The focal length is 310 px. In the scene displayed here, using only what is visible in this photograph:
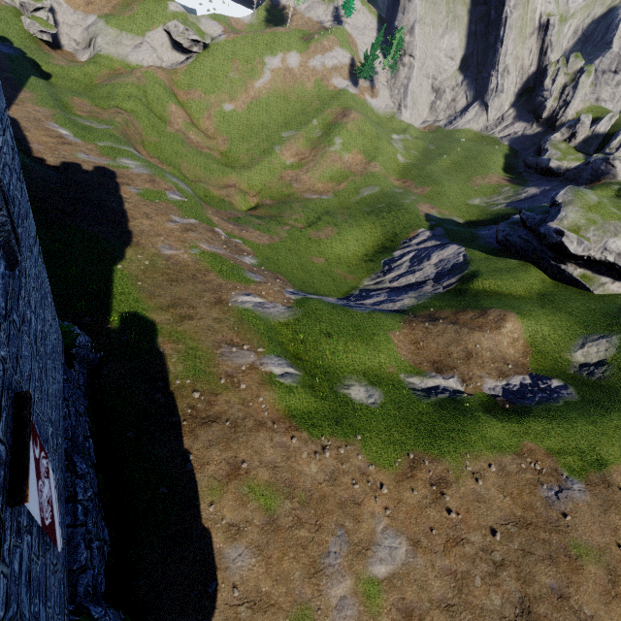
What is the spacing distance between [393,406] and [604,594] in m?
10.8

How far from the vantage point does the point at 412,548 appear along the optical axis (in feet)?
42.9

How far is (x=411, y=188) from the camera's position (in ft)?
176

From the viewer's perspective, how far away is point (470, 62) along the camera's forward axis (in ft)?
225

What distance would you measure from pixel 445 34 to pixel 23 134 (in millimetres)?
78939

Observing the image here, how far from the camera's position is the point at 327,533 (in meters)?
12.6

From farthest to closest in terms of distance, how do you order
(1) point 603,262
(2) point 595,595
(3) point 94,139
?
(3) point 94,139 > (1) point 603,262 > (2) point 595,595

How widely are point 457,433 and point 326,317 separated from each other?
37.9 feet

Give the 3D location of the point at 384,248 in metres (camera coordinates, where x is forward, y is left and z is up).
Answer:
(41.69, -9.97, 8.27)

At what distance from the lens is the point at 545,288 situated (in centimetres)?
2892

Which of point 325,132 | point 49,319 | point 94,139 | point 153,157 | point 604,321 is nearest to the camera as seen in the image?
point 49,319

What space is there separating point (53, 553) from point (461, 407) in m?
19.1

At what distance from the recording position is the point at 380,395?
63.1 feet

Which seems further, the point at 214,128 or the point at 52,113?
the point at 214,128

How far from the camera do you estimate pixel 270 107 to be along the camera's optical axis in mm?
58250

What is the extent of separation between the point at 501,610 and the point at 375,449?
23.4 feet

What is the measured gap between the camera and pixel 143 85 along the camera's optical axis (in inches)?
1841

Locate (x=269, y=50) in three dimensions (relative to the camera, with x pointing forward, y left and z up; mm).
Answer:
(59188, 7861, 49477)

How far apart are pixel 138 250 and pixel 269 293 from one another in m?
10.2

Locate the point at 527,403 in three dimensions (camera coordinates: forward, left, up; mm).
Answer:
(19734, -13783, -5889)

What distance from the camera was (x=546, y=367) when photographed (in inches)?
911

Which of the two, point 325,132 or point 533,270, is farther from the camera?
point 325,132
